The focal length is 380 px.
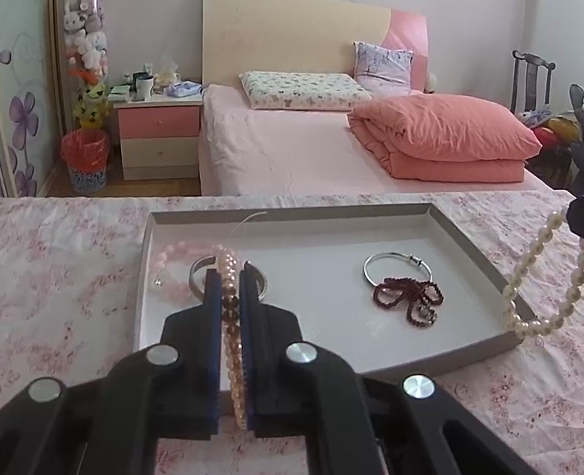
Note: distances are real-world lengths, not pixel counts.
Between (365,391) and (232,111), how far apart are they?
176.7cm

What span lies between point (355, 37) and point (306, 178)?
4.528ft

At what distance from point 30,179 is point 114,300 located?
5.470 feet

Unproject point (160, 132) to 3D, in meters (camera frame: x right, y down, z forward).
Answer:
(-0.677, -0.541, 1.833)

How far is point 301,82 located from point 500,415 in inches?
75.02

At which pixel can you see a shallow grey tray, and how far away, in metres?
(455, 238), 0.399 metres

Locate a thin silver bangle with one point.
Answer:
(397,268)

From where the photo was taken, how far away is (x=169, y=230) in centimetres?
36.2

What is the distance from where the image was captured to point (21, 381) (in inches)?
8.20

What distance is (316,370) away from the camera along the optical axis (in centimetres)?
7.4

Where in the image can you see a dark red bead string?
(408, 298)

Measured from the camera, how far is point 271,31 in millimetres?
1947

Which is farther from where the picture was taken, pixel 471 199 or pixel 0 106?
pixel 0 106

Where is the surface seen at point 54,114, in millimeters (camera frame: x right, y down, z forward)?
(-1362, -686, 1798)

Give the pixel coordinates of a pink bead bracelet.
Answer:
[235,360]

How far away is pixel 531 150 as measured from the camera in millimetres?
1297

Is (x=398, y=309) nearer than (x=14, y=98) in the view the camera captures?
Yes

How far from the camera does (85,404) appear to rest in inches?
2.39

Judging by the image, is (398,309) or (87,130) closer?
(398,309)

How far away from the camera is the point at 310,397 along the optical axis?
0.233 feet

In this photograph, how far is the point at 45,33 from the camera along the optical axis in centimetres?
151.0
